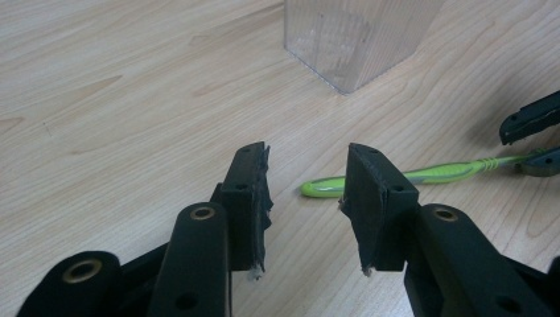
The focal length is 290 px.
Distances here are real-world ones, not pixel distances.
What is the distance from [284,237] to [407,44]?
190mm

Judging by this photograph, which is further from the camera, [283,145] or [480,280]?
[283,145]

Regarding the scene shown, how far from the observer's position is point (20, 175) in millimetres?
177

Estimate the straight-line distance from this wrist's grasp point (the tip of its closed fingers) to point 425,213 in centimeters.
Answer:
5.0

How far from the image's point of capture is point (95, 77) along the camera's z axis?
22.5 cm

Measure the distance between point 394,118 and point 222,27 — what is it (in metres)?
0.177

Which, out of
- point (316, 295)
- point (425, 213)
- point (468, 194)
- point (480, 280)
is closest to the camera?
point (480, 280)

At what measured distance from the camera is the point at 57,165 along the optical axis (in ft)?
0.598

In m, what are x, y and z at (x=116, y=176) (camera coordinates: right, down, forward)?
(-0.103, 0.011, 0.180)

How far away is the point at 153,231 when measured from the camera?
0.163 metres

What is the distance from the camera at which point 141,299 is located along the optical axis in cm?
6.1

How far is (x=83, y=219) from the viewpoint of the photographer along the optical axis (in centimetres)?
16.4

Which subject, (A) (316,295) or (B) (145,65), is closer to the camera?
(A) (316,295)

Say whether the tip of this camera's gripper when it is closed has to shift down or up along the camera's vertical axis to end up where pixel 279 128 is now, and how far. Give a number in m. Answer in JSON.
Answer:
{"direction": "up", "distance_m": 0.029}

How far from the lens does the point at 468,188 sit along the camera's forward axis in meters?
0.192

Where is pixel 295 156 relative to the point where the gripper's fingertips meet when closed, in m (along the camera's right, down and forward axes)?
(0.001, -0.009, 0.083)

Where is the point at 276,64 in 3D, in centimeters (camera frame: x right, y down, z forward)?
(-0.3, -8.1, 24.6)

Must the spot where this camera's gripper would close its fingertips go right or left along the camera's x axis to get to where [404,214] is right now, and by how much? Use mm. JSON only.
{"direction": "right", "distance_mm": 24}

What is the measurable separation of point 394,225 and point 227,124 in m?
0.153

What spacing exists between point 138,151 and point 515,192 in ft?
0.840

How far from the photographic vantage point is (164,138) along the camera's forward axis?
0.198 m

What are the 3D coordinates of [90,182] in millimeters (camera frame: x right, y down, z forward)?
(-118, 15, 177)

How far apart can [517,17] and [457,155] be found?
0.741ft

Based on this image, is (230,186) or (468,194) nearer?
(230,186)

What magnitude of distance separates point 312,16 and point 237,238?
7.21 inches

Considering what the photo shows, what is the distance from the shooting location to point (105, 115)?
206 mm

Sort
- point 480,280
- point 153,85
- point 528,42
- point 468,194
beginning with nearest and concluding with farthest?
point 480,280 < point 468,194 < point 153,85 < point 528,42
